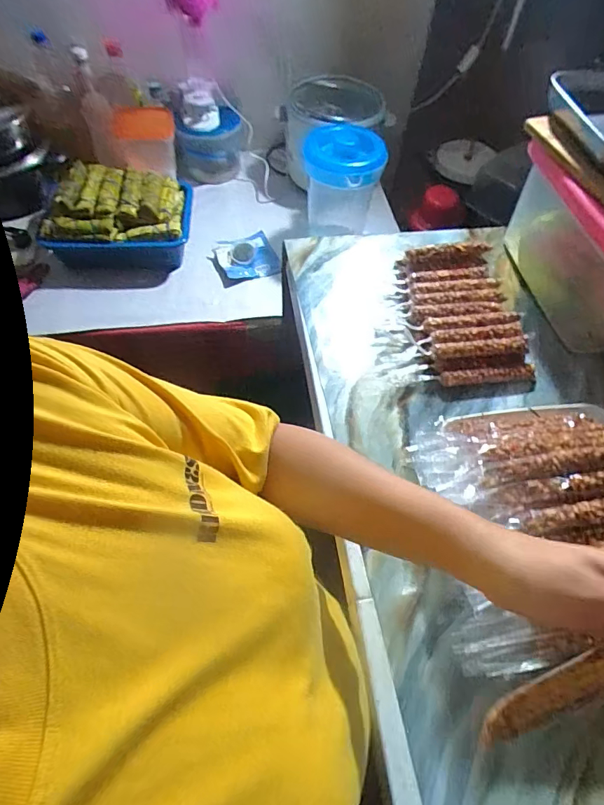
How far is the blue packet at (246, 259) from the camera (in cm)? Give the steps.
Endpoints: (217, 268), (275, 251)
True span ≈ 14.2 cm
Span in the image = √((275 − 217)² + (268 − 251)²) = 60 px
Focal length ≈ 450 px
Distance = focal length × true span ÷ span in the image = 450 × 14.2 ÷ 60 = 106.5 cm
